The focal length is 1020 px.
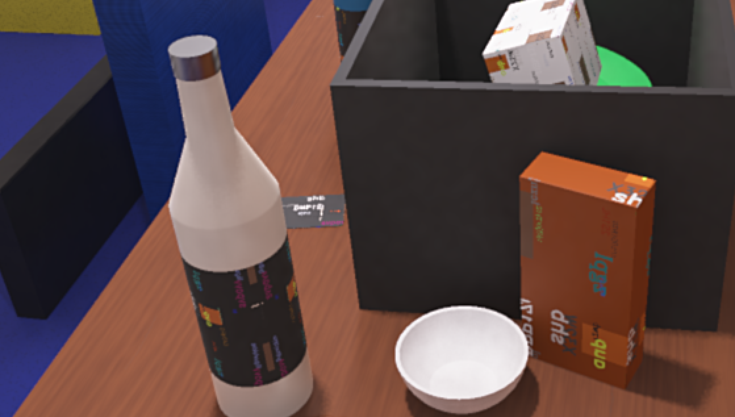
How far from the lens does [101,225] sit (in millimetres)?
2567

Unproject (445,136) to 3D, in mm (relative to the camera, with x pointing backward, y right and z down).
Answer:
(-765, 58, -54)

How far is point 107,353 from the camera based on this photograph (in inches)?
34.43

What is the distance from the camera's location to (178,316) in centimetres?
90.4

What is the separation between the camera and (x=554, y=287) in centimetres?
76.1

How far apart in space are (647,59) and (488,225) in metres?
0.414

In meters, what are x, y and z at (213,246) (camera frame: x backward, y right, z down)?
(-0.692, -0.103, 0.025)

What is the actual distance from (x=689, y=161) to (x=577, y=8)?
233 mm

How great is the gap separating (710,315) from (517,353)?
16.5 centimetres

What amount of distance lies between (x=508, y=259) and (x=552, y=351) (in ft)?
0.267

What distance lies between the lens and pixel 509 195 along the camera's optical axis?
2.571ft

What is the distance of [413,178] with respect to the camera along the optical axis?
794 millimetres

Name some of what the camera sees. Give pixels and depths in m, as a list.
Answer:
- box [545,42]: 0.834 m
- bowl [462,358]: 0.817 m

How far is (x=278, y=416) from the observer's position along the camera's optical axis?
2.583ft

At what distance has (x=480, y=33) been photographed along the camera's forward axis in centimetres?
113.8
